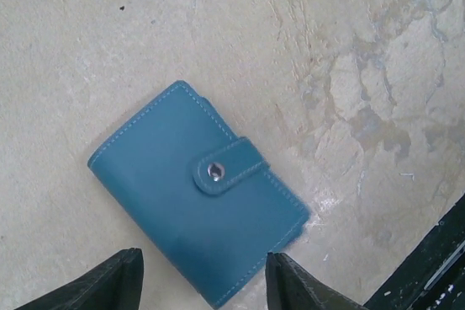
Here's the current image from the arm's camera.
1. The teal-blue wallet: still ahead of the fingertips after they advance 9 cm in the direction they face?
No
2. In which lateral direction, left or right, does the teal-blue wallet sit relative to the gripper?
Left
